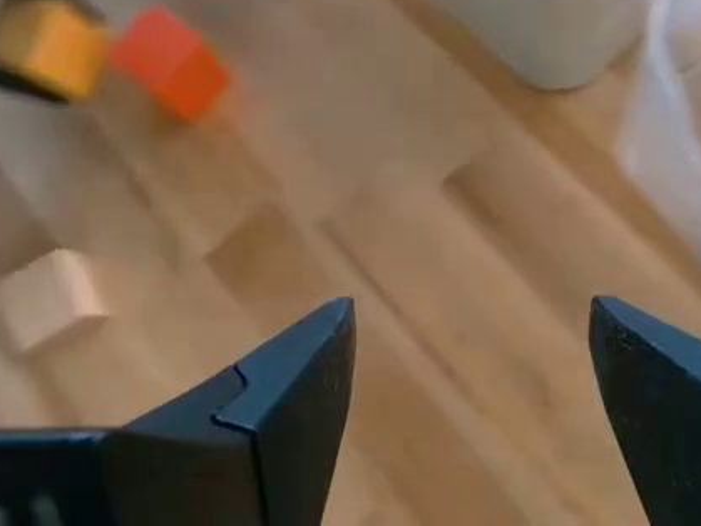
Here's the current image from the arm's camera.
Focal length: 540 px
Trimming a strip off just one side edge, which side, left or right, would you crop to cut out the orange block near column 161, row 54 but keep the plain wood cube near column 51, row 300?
right

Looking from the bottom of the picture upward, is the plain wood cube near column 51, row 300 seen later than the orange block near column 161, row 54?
no

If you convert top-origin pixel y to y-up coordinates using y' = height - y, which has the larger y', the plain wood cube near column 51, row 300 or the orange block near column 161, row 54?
the orange block

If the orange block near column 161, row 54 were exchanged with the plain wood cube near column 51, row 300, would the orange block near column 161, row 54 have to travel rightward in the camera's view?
no

